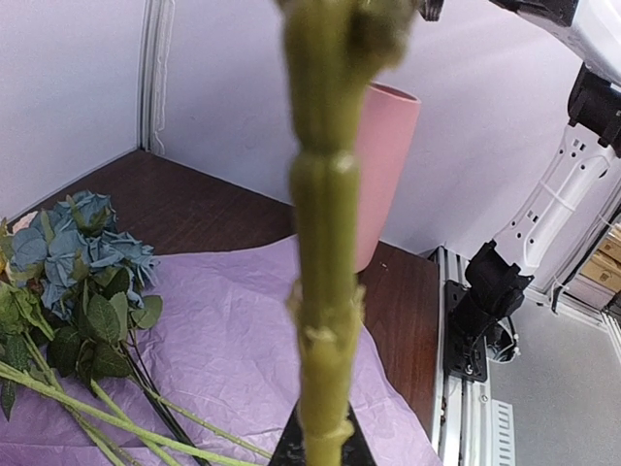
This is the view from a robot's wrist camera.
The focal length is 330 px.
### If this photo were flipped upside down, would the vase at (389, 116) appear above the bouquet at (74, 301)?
No

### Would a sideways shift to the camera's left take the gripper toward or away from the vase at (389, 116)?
Away from

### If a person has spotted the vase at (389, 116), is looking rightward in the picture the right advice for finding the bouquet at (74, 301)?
No

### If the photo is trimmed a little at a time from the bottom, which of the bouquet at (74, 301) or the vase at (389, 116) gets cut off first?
The bouquet

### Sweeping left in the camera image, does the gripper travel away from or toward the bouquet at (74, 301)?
Toward

